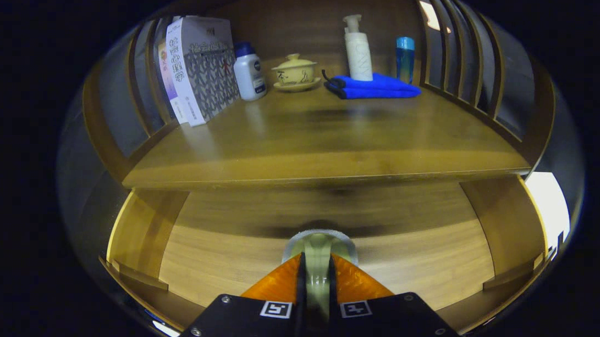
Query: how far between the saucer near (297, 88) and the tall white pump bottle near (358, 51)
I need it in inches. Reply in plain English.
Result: The vector from the saucer near (297, 88) to the tall white pump bottle near (358, 51) has a length of 5.5 inches.
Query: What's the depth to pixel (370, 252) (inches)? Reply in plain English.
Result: From where the picture was taken, pixel (370, 252) is about 6.4 inches away.
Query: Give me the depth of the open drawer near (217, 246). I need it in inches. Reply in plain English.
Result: In camera coordinates, the open drawer near (217, 246) has a depth of 7.9 inches.
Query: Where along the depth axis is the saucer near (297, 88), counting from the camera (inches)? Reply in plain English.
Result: From where the picture was taken, the saucer near (297, 88) is about 11.2 inches away.
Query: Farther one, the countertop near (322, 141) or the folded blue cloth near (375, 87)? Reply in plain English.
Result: Out of the countertop near (322, 141) and the folded blue cloth near (375, 87), the one further from the camera is the folded blue cloth.
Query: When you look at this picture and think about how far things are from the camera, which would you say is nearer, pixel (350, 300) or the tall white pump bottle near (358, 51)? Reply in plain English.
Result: Between the tall white pump bottle near (358, 51) and pixel (350, 300), the nearer to the camera turns out to be pixel (350, 300).
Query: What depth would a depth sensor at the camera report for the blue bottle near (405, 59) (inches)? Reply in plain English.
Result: From the look of it, the blue bottle near (405, 59) is 9.0 inches from the camera.
